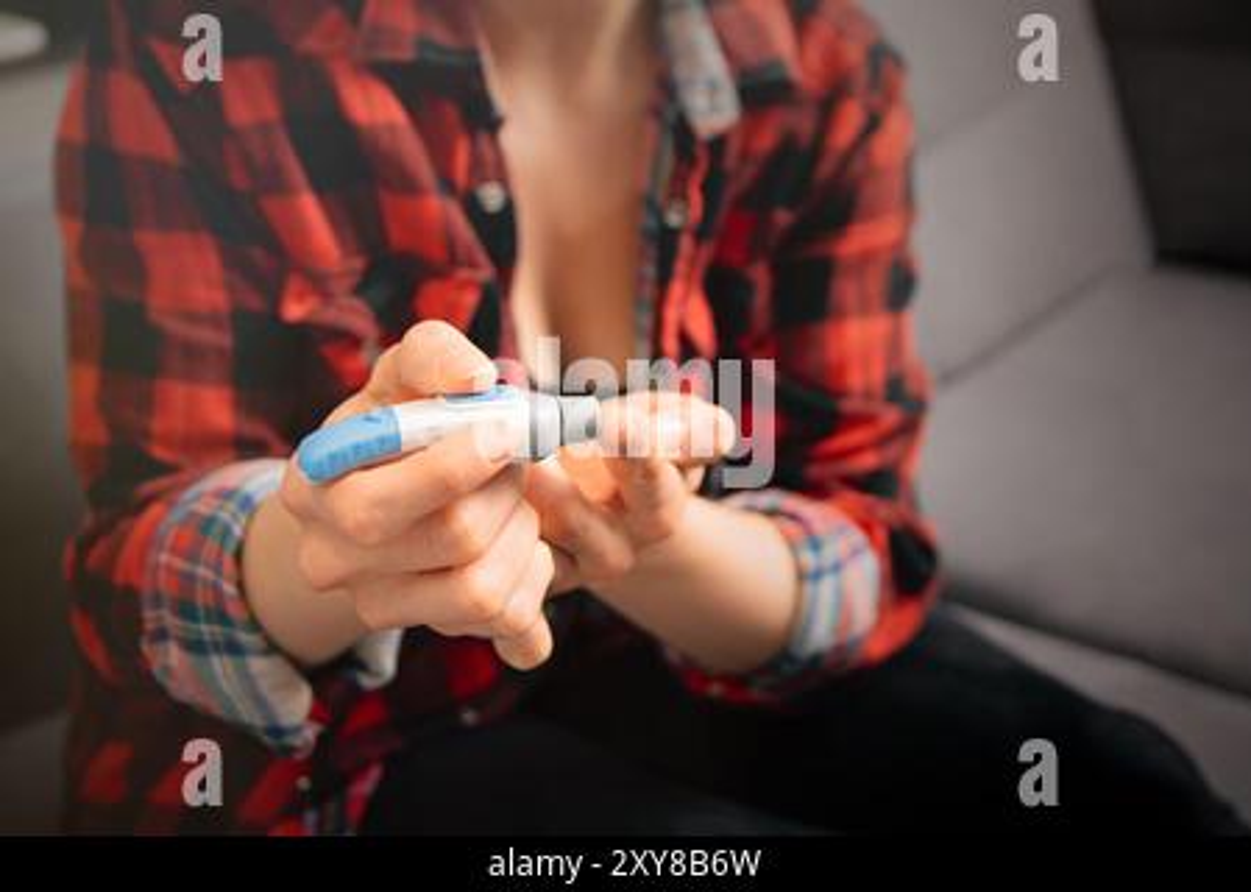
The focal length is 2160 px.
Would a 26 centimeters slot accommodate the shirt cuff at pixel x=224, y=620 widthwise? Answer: Yes
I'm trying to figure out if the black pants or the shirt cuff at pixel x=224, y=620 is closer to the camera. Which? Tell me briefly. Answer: The shirt cuff, I think.
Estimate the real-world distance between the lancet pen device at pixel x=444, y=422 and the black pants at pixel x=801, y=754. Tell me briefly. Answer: roughly 39 centimeters
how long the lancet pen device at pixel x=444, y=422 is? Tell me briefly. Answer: Roughly 10 centimeters at its longest.
